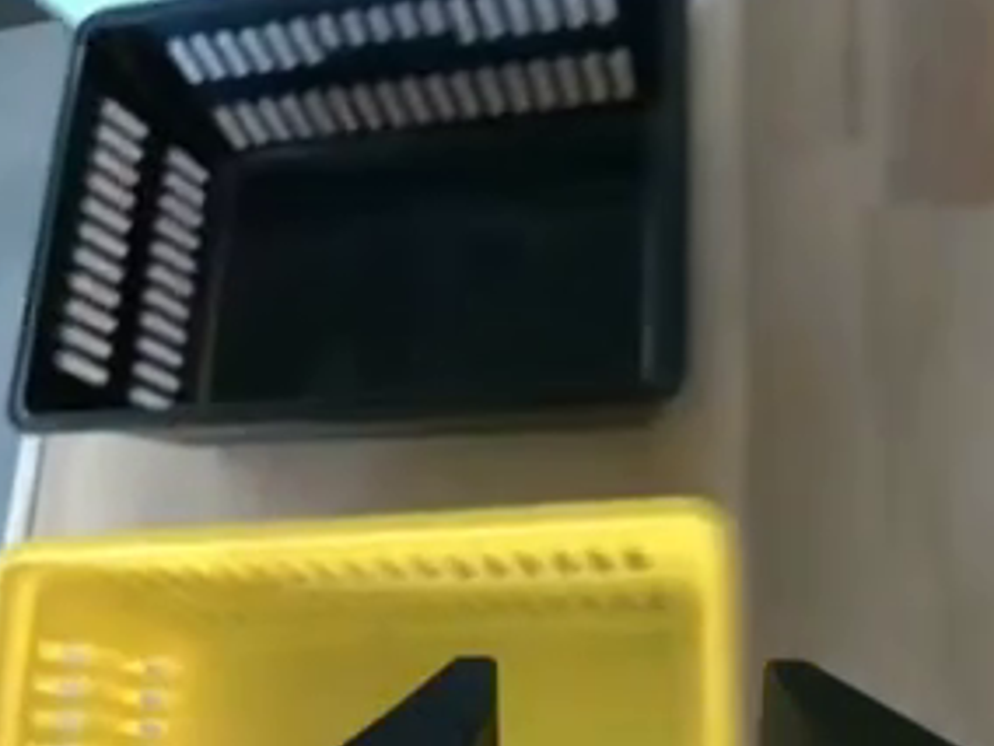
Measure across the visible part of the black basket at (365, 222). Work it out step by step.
Actual size ≈ 17.6 cm
Opposite edges: (51, 197), (684, 169)
Size in the image = √((684 − 51)² + (197 − 169)²) = 634 px
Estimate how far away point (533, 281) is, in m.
0.33
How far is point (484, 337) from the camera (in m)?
0.33
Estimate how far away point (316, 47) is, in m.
0.33
